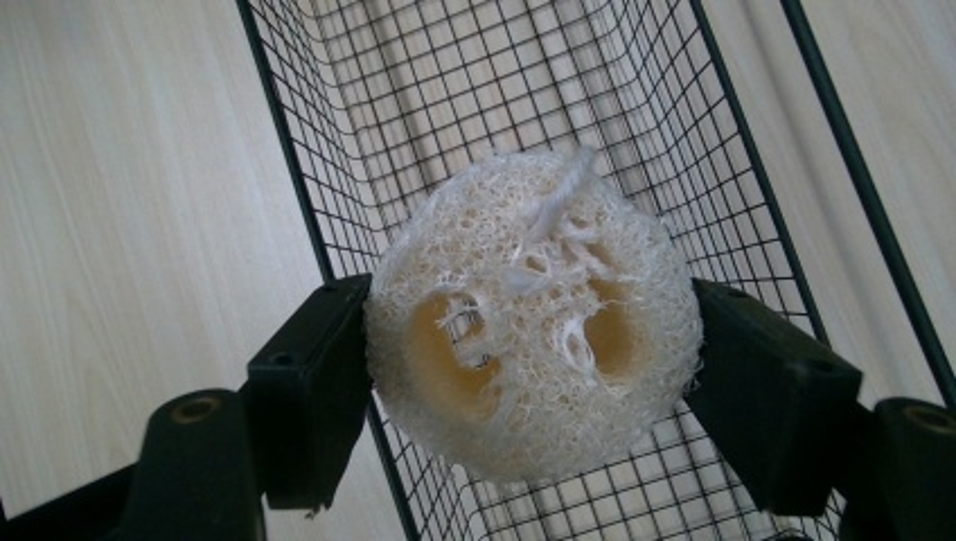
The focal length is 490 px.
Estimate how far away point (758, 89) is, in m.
0.23
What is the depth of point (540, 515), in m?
0.23
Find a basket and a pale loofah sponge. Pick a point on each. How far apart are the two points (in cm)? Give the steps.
Basket: at (413, 84), depth ≈ 24.8 cm
Pale loofah sponge: at (533, 318), depth ≈ 7.8 cm
Offset across the image ≈ 11.0 cm
Depth offset = 24.8 − 7.8 = 17.0 cm
Total distance = √(offset across the image² + depth offset²) = √(11.0² + 17.0²) = 20.2 cm
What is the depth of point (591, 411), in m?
0.08
